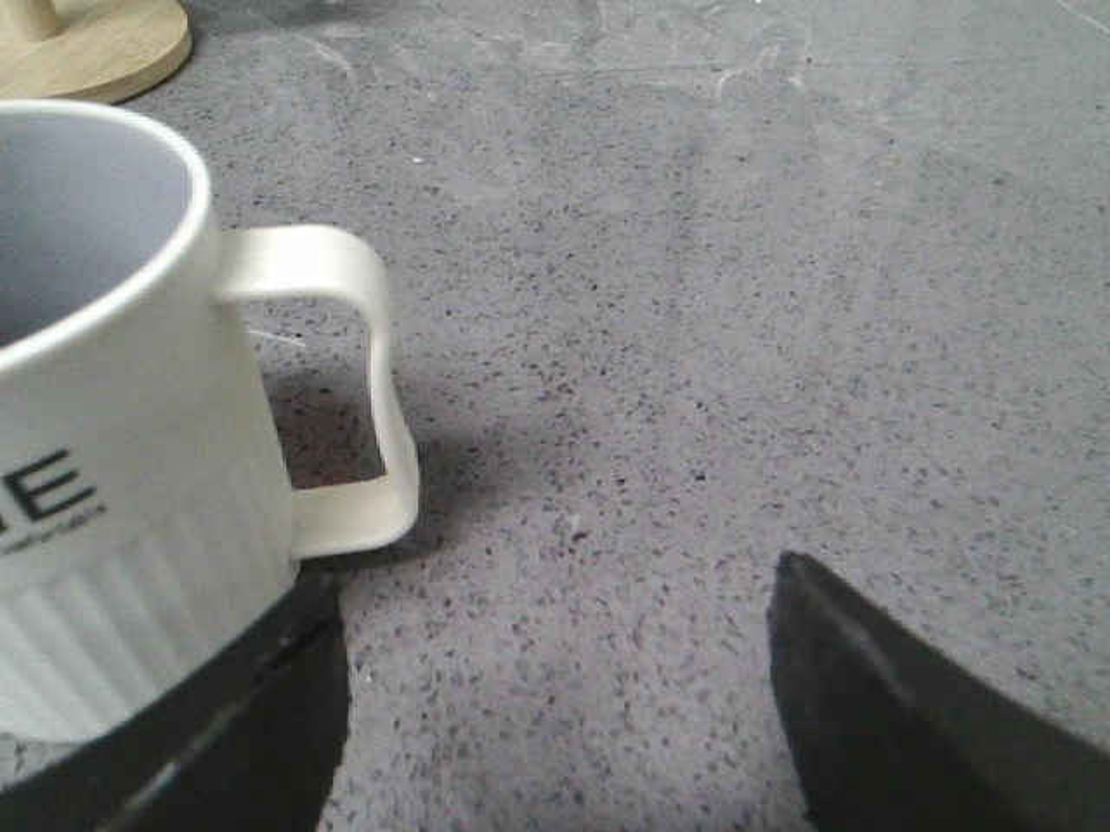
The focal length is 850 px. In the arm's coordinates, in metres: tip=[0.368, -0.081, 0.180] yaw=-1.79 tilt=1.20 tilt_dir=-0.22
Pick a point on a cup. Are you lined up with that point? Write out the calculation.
Cup: at (156, 524)
Spot straight below the gripper: (566, 822)
Gap right in the image ≈ -0.067 m
Gap up in the image ≈ 0.024 m
Image right, in the arm's axes = (cos(yaw), sin(yaw)) = (cos(-1.79), sin(-1.79)) = (-0.217, -0.976)
Image up, in the arm's axes = (-sin(yaw), cos(yaw)) = (0.976, -0.217)
Move = gap right × image right + gap up × image up = -0.067 × (-0.217, -0.976) + 0.024 × (0.976, -0.217) = (0.038, 0.060) m
Target = tip + move = (0.368, -0.081) + (0.038, 0.060) = (0.406, -0.021) m
Distance to move = √(0.038² + 0.060²) = 0.071 m
Lined up (within 0.02 m)? 0.071 ≥ 0.02, so no
